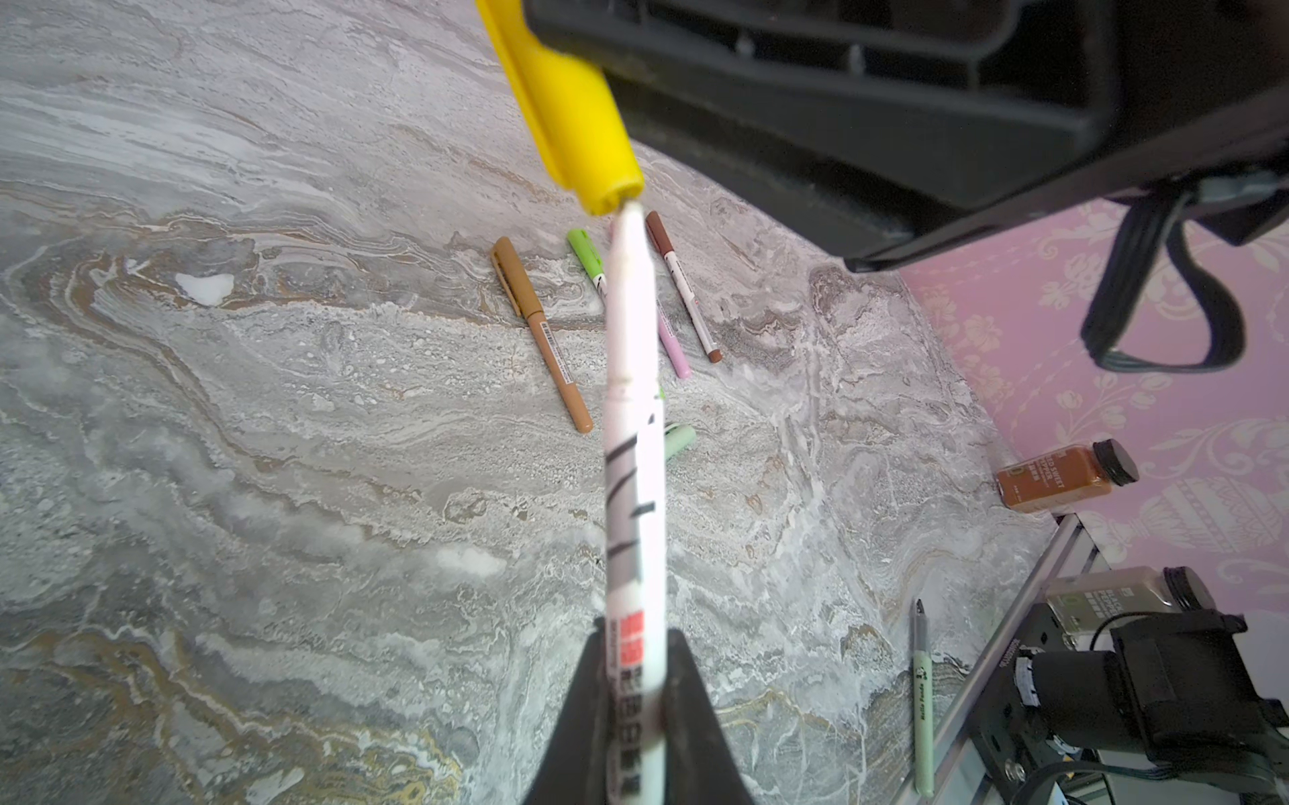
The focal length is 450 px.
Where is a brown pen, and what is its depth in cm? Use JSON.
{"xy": [687, 299], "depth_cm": 38.2}
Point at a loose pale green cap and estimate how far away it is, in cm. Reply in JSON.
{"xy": [679, 440], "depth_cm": 31.0}
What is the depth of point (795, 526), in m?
0.34
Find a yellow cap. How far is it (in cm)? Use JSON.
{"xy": [568, 118], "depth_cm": 7.0}
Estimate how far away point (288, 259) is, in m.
0.24
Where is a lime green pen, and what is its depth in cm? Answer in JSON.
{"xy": [586, 253], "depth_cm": 34.3}
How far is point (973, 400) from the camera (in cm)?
58.6
